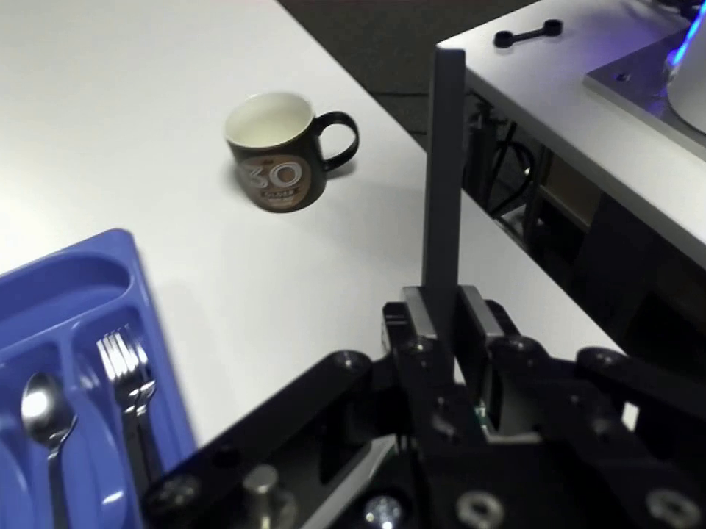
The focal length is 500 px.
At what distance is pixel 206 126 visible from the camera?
0.630 m

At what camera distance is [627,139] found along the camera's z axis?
50.1 centimetres

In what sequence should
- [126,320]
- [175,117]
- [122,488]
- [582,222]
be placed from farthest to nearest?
[582,222] > [175,117] > [126,320] > [122,488]

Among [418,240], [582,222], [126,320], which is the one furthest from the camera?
[582,222]

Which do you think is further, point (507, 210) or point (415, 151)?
point (507, 210)

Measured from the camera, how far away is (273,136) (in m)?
0.521

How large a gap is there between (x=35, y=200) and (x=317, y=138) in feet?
1.157

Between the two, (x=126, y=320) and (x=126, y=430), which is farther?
(x=126, y=320)

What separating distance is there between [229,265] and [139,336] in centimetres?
10.8

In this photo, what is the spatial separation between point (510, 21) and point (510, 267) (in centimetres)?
37.8

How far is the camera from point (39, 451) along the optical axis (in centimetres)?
38.5

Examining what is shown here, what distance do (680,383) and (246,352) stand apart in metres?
0.357

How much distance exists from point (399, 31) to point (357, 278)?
1.900 m

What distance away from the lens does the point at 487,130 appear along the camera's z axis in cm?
65.9

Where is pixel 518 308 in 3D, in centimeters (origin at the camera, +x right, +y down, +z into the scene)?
(13.8, 3.7, 42.2)

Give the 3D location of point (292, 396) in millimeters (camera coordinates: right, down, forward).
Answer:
(-13, 28, 107)

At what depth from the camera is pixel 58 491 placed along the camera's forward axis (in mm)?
367

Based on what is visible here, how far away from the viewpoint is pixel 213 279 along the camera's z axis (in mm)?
478

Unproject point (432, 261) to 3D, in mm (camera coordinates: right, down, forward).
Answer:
(26, -1, 165)

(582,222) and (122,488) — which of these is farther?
(582,222)

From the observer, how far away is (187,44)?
0.759 m

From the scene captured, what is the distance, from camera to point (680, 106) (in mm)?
491

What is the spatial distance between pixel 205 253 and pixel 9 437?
219mm
